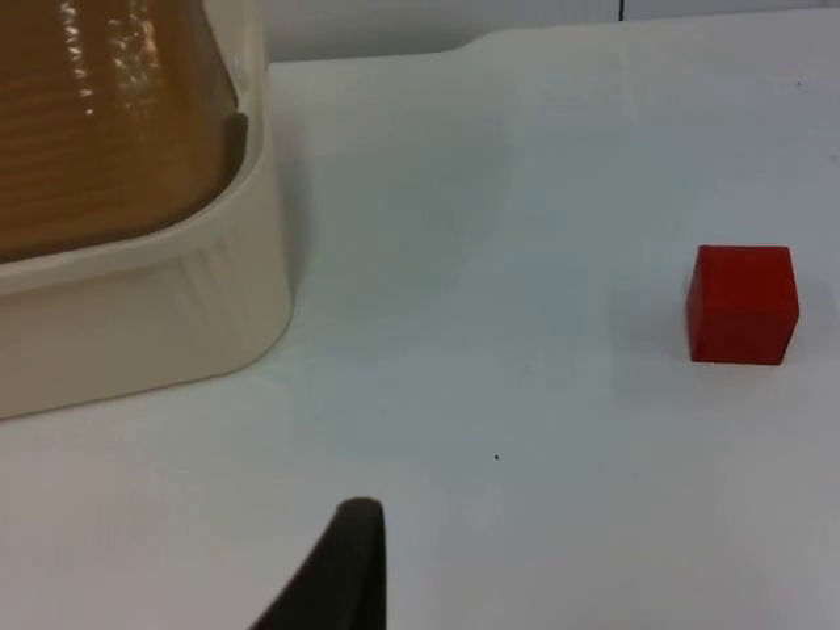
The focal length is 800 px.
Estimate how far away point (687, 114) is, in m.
0.619
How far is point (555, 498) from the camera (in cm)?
42.3
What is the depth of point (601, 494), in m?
0.422
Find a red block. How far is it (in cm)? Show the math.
Location: (742, 294)
Edge pixels: (742, 362), (744, 247)
Size in the image = sqrt((744 - 742)^2 + (362 - 247)^2) = 115 px
Physical size ≈ 6.6 cm
Depth = focal length * physical size / size in the image = 800 * 6.6 / 115 = 45.9 cm
